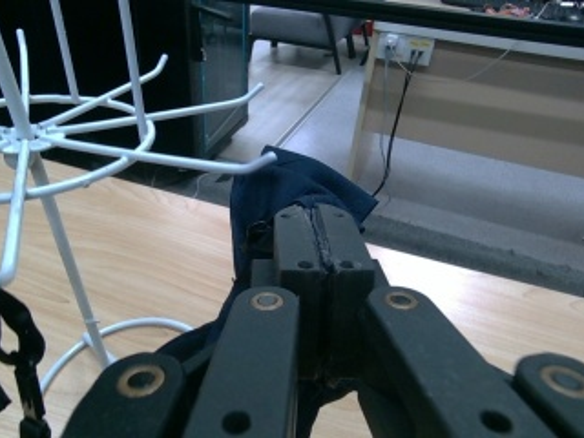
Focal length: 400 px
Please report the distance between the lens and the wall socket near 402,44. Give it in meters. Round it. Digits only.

1.2

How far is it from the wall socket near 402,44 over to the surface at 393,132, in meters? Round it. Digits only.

0.3

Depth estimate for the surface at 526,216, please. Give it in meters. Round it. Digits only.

1.7

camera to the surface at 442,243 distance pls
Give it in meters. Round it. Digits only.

1.5

